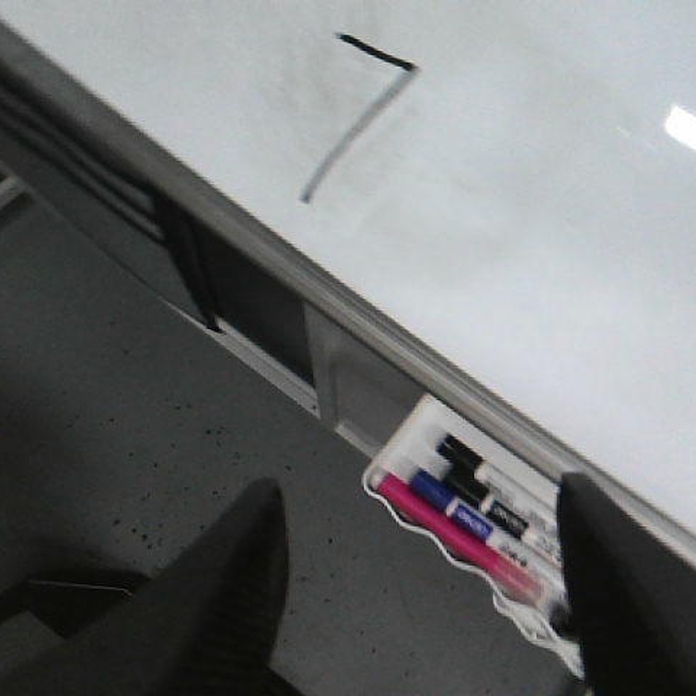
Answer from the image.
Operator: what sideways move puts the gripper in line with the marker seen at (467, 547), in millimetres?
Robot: 28 mm right
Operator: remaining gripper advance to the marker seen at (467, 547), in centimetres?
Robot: 27.9 cm
